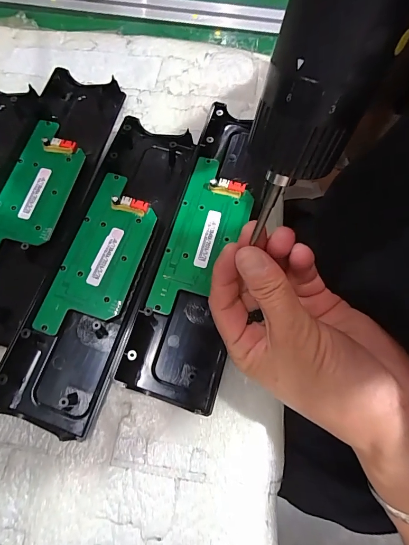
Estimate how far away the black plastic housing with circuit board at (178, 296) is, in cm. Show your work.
Edge pixels: (244, 119), (162, 400)
Actual span ≈ 22.6 cm
Apparent span = √((244 − 162)² + (400 − 119)²) = 293 px
Focal length ≈ 320 px
Distance from the camera = focal length × actual span / apparent span = 320 × 22.6 / 293 = 24.7 cm
